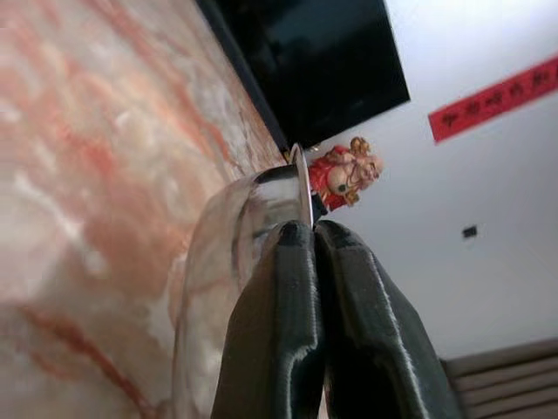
### Estimate how far from the lens the surface at (68, 191) is.
Options: 13 cm | 8 cm | 21 cm
21 cm

### does the camera sit more than 20 cm from the surface at (98, 54)
Options: No | Yes
Yes

### how far apart the surface at (68, 191) and the surface at (45, 65)
Options: 9 cm | 19 cm | 39 cm | 81 cm
9 cm

### From the camera's point of view, how much farther is the surface at (248, 159) than the surface at (93, 55)?
Options: 54 cm | 31 cm | 162 cm | 93 cm
31 cm

### i need the depth for the surface at (128, 322)
Options: 21 cm | 45 cm | 95 cm
21 cm

### From the surface at (65, 184), how far is the surface at (128, 322)?
Options: 5 cm | 9 cm
9 cm

### Work out how far the surface at (65, 184) is from the camera's viewpoint.
Options: 45 cm | 21 cm
21 cm

### Looking at this photo, what's the depth of the surface at (45, 65)?
Options: 45 cm | 87 cm | 23 cm | 12 cm
23 cm

